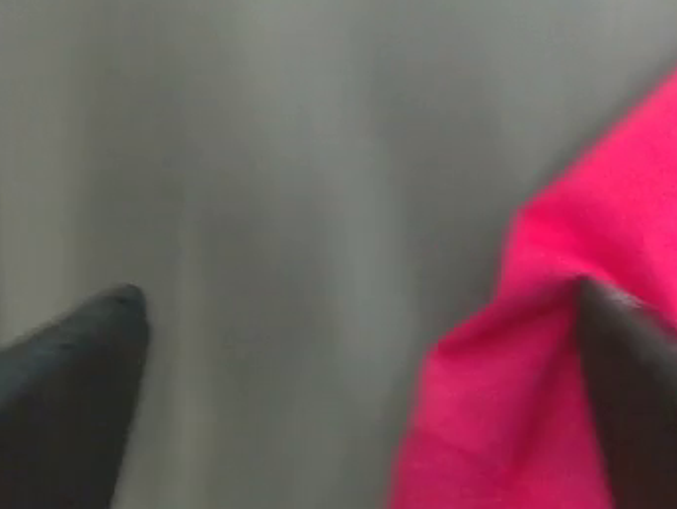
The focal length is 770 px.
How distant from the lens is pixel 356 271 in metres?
0.155

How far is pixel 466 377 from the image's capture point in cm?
14.6

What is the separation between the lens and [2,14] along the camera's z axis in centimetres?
17.1

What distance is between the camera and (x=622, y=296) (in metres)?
0.133

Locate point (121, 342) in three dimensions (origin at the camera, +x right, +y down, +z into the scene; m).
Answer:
(-0.037, 0.015, 0.134)

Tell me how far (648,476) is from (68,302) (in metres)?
0.118

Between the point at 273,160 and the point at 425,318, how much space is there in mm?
45

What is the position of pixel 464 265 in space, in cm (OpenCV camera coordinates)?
(2.5, 0.2, 15.1)

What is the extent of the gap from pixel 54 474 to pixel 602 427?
0.286ft

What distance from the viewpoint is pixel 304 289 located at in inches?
6.18

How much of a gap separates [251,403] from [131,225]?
0.148ft

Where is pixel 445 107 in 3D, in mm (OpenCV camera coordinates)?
(21, -30, 153)

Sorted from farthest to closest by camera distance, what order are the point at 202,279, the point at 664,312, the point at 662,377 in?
the point at 202,279
the point at 664,312
the point at 662,377

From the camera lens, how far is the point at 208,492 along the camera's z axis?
0.524 feet

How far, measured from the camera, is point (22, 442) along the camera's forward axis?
9.8 centimetres

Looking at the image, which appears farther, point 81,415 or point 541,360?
point 541,360

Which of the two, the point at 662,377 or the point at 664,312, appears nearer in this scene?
the point at 662,377

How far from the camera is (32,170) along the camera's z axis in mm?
169

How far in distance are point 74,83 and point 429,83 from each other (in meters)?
0.078

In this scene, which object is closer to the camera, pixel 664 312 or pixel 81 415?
pixel 81 415

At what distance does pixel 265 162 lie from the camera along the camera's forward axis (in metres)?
0.159

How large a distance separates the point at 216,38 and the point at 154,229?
0.140ft

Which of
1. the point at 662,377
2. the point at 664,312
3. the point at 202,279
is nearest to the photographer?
the point at 662,377
